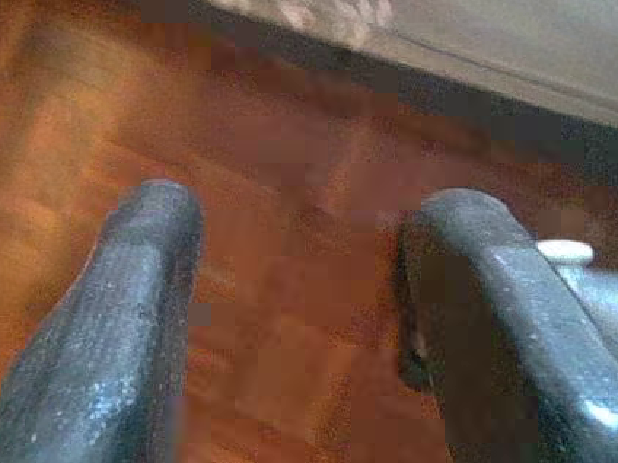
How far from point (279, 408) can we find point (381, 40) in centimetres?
52.7

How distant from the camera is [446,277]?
0.292ft

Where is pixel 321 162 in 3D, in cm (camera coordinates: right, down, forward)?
(1.4, -8.4, 71.0)

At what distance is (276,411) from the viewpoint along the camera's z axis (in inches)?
29.95

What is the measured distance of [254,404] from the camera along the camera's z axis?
76.0 cm

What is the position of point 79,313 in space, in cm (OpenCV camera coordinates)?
(-2.4, 0.9, 6.1)

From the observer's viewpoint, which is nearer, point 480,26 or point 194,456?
point 480,26

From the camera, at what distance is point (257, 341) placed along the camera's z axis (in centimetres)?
75.0

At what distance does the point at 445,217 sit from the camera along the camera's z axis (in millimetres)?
92

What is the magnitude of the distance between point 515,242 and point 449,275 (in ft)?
0.04

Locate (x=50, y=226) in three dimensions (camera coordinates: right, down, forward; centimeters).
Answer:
(-33.7, -0.6, 73.8)

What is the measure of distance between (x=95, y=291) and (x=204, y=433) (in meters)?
0.76

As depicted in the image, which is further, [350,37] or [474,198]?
[350,37]

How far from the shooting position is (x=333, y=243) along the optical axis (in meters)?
0.73

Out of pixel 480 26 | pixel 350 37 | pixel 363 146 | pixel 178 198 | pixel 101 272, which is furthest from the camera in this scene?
pixel 363 146

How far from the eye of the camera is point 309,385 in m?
0.75

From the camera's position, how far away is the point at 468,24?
13.12 inches

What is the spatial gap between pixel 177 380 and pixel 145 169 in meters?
0.68

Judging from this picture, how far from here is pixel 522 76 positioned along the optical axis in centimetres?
34.9

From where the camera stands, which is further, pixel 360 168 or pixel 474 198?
pixel 360 168

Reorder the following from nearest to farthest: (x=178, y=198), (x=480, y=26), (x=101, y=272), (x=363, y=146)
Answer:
(x=101, y=272) → (x=178, y=198) → (x=480, y=26) → (x=363, y=146)

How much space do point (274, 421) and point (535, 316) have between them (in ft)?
2.42
